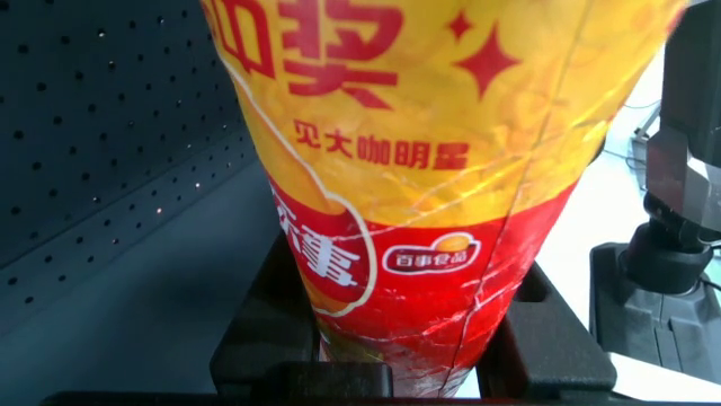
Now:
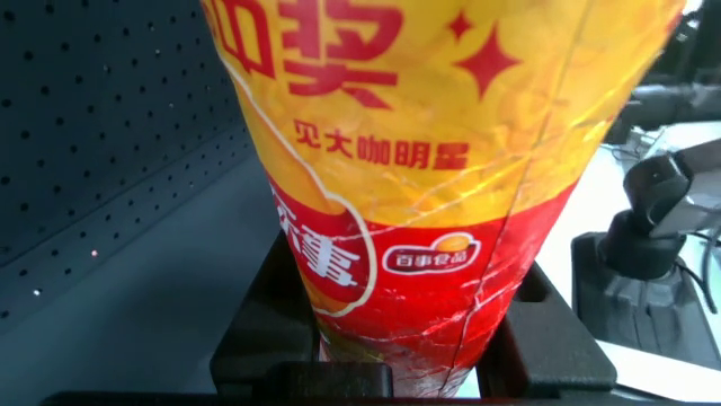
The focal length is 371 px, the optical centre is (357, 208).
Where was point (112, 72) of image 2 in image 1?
[115, 69]
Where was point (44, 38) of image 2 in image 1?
[42, 31]
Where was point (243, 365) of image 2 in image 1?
on the gripper
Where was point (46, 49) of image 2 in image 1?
[44, 42]
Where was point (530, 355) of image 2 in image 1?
on the gripper
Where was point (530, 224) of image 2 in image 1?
on the gripper
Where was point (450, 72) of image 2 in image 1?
on the gripper
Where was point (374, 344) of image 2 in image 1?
on the gripper
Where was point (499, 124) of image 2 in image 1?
on the gripper
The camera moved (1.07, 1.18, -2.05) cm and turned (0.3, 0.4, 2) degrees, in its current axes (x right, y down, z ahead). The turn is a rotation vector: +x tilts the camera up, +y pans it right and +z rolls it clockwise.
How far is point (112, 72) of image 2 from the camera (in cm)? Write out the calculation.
In image 1: (115, 69)
Lens distortion: small
With the camera's turn undone = (115, 69) rotated by (-0.3, -0.4, -2) degrees = (107, 79)
Parallax in y = 79 − 72 = 7 px, too small to triangulate
Estimated depth ≈ 27.1 cm
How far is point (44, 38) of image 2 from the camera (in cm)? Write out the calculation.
In image 1: (42, 31)
Lens distortion: small
With the camera's turn undone = (42, 31) rotated by (-0.3, -0.4, -2) degrees = (32, 43)
Parallax in x = 32 − 44 = -12 px
Pixels from centre = 32 − 357 = -325 px
Depth = (focal length × move right − pixels from centre × move ahead) / parallax = (371 × 1.07 − (-325) × (-2.05)) / (-12) = (396.97 − 666.25) / (-12) = -269.28 / (-12) = 22.4 cm
